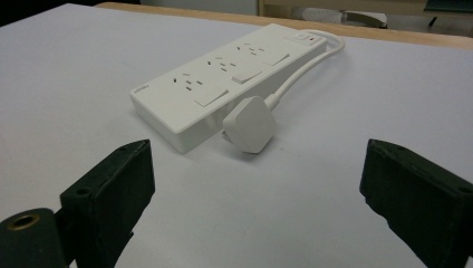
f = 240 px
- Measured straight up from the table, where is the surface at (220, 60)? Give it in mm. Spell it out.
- Twenty-five millimetres.
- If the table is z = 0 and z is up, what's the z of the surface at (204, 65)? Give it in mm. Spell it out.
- Twenty-four millimetres.
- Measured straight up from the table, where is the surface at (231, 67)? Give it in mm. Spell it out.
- Twenty-five millimetres.
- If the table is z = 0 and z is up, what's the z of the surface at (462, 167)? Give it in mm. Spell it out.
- Zero millimetres.
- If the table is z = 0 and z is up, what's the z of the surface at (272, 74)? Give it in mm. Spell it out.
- Twenty-three millimetres.
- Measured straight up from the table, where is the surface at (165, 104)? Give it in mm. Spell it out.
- Twenty-four millimetres.
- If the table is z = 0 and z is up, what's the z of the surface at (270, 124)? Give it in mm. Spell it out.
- Eighteen millimetres.
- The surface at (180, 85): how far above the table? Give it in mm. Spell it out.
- Twenty-four millimetres.
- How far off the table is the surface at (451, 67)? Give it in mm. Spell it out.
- Zero millimetres.
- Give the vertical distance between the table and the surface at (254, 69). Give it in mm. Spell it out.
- Twenty-five millimetres.
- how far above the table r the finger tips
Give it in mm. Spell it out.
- Sixty-three millimetres.
